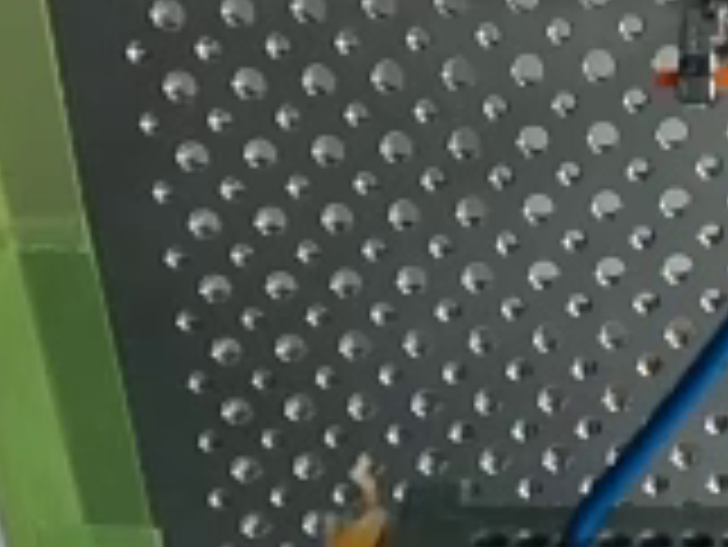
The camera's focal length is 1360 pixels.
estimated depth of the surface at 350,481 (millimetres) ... 434
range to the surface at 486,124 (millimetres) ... 392
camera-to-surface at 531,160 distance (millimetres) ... 392
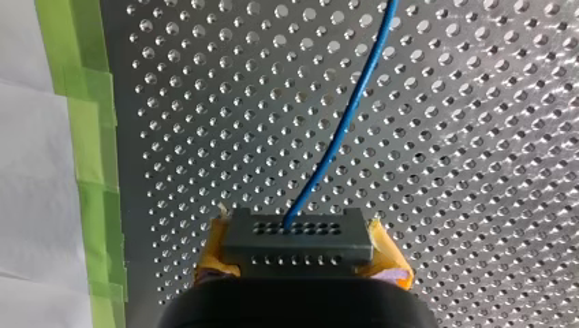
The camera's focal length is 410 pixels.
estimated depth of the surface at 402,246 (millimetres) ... 382
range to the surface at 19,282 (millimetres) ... 469
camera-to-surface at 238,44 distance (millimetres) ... 305
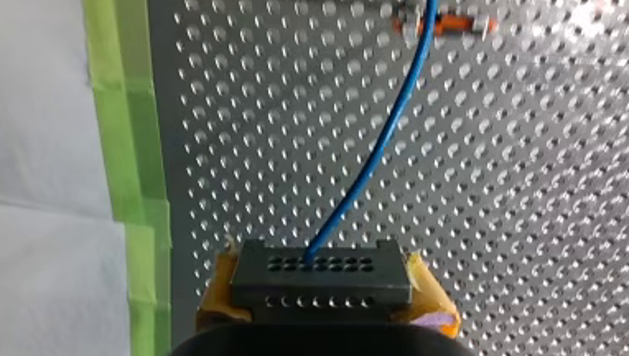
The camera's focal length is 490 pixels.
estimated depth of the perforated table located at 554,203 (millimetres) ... 392
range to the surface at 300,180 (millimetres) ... 403
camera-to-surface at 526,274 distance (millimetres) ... 411
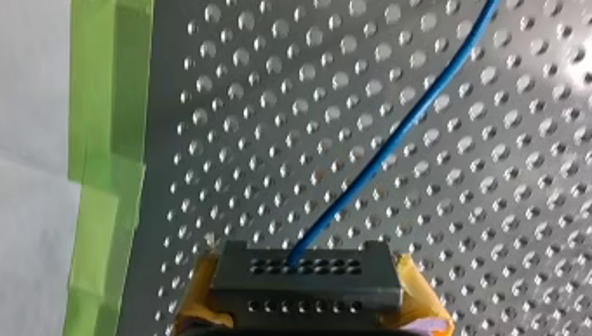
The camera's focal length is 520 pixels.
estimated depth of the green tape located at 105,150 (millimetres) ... 342
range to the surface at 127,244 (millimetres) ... 361
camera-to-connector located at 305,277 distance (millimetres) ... 118
